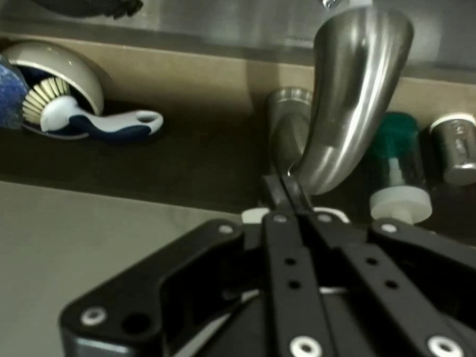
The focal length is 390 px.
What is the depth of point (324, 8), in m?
0.47
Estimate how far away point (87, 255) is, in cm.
46.5
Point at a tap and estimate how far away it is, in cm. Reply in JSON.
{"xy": [323, 120], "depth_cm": 21.5}
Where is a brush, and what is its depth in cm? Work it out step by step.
Position in the image: (50, 108)
Edges: (26, 95), (143, 137)
Size in pixels = sqrt((143 - 26)**2 + (137 - 95)**2) = 124 px
Physical size ~ 13.8 cm
Distance from the camera = focal length * physical size / size in pixels = 390 * 13.8 / 124 = 43.4 cm
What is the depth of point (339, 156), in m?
0.23
